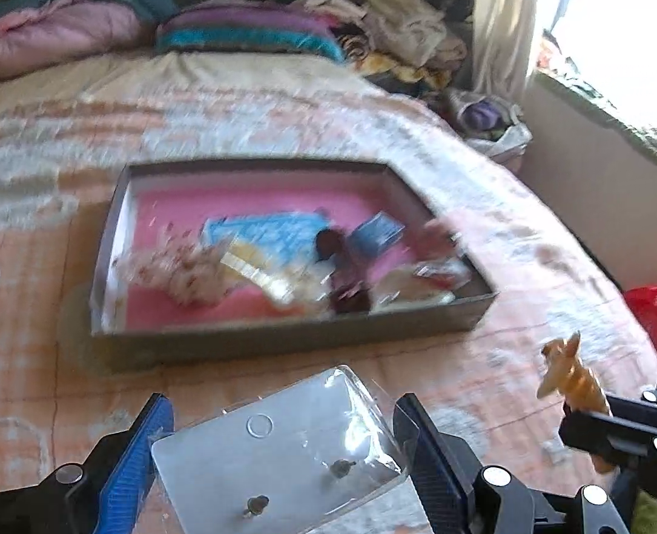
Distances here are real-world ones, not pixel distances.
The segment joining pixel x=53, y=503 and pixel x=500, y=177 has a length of 70.7cm.
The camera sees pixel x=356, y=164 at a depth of 42.7cm.
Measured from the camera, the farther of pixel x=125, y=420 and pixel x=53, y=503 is pixel x=125, y=420.
